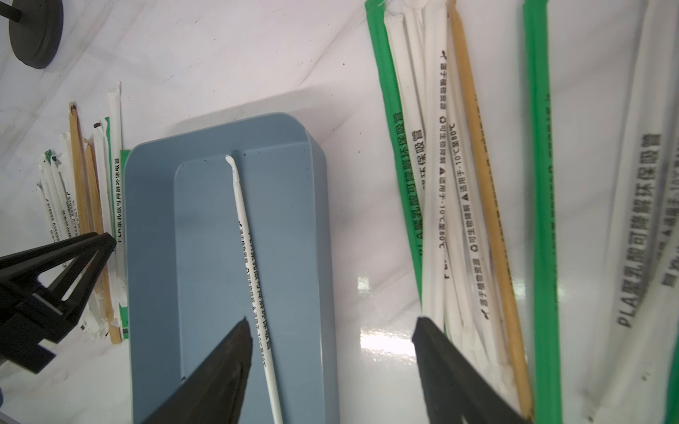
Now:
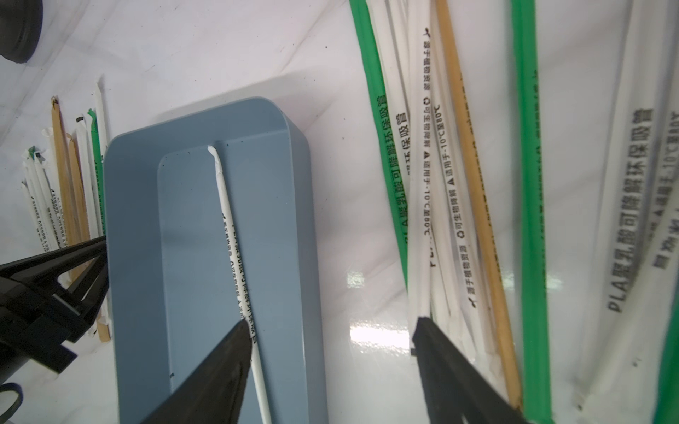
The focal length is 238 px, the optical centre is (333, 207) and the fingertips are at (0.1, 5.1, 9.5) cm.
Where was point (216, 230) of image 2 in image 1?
[232, 237]
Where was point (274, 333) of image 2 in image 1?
[288, 339]
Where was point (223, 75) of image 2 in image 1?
[241, 87]
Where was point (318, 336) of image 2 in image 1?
[331, 343]
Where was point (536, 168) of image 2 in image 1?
[548, 187]
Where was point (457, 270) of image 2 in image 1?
[470, 282]
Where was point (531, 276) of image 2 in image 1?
[543, 290]
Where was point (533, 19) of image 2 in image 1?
[546, 46]
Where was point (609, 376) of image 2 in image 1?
[620, 389]
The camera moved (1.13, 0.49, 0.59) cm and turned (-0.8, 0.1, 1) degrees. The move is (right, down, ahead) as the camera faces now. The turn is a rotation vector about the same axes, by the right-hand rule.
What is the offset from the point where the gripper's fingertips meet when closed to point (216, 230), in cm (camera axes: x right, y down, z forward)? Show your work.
In image 1: (232, 237)
Lens distortion: small
Corrected for the turn = (232, 237) rotated by (0.8, -0.1, -1) degrees = (232, 235)
Parallax in x = 232 - 216 = 16 px
Pixels from centre = 232 - 333 = -101 px
Depth = (focal length * move right - pixels from centre * move ahead) / parallax = (238 * 1.13 - (-101) * 0.59) / 16 = (268.94 - (-59.59)) / 16 = 328.53 / 16 = 20.5 cm
Right of the camera = (x - centre x) * depth / focal length = (216 - 333) * 20.5 / 238 = -10.1 cm
Down from the camera = (y - centre y) * depth / focal length = (230 - 207) * 20.5 / 238 = 2.0 cm
From the fingertips = (right, down, depth) - fingertips = (-10.1, 2.0, 20.5) - (0.1, 5.1, 9.5) = (-10.2, -3.1, 11.0) cm
Between the fingers? no
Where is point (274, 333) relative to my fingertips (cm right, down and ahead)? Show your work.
In image 1: (288, 339)
Lens distortion: small
Corrected for the turn = (288, 339) rotated by (0.8, -0.1, -1) degrees = (290, 335)
Parallax in x = 290 - 274 = 16 px
Pixels from centre = 290 - 333 = -43 px
Depth = (focal length * move right - pixels from centre * move ahead) / parallax = (238 * 1.13 - (-43) * 0.59) / 16 = (268.94 - (-25.37)) / 16 = 294.31 / 16 = 18.4 cm
Right of the camera ≈ -4.5 cm
Down from the camera ≈ 9.1 cm
From the fingertips = (right, down, depth) - fingertips = (-4.5, 9.1, 18.4) - (0.1, 5.1, 9.5) = (-4.6, 4.0, 8.9) cm
Between the fingers? no
